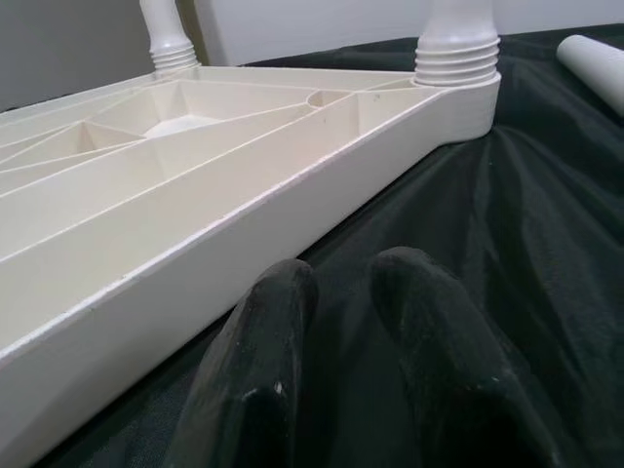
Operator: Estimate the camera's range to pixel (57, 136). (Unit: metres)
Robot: 0.265
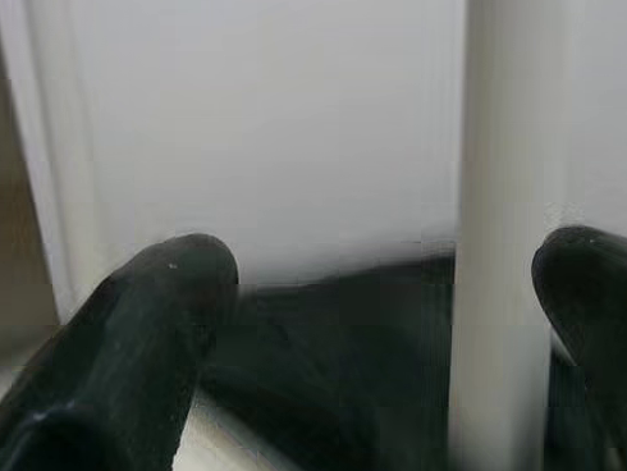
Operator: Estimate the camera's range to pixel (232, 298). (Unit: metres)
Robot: 0.099
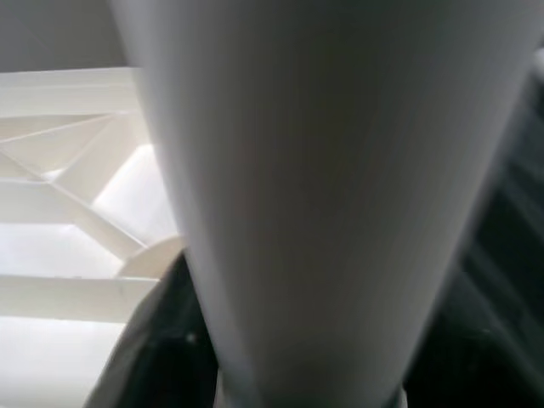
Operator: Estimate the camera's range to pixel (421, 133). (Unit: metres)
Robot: 0.070
